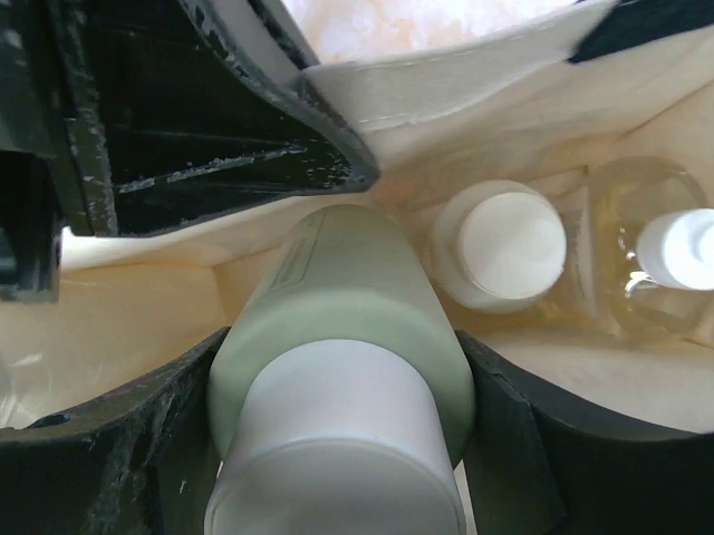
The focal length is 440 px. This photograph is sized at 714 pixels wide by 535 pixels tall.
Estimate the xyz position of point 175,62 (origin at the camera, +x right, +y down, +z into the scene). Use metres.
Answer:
(-0.031, -0.036, 0.074)

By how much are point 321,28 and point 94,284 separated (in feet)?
0.89

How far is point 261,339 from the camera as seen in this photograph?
99mm

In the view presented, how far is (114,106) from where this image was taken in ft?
0.26

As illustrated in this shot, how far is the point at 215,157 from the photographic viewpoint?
0.10 metres

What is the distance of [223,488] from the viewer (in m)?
0.07

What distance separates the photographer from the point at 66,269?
0.567ft

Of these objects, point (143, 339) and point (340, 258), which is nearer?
point (340, 258)

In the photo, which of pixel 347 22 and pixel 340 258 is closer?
pixel 340 258

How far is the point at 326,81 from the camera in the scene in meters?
0.10

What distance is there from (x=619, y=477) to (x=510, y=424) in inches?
1.24

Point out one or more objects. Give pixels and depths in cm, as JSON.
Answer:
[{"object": "cream bottle", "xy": [508, 244], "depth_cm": 19.1}, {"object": "amber bottle", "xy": [658, 262], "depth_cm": 16.1}, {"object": "canvas bag", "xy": [469, 78], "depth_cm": 10.9}, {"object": "pale green cylinder", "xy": [346, 301], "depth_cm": 9.9}]

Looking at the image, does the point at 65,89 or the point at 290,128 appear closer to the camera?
the point at 65,89

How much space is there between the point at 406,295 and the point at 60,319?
0.14 m

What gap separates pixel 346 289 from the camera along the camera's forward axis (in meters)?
0.10

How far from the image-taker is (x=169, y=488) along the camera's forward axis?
3.21 inches

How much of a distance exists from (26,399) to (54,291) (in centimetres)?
8.5

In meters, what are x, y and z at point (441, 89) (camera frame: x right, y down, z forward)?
(0.022, -0.047, 0.112)
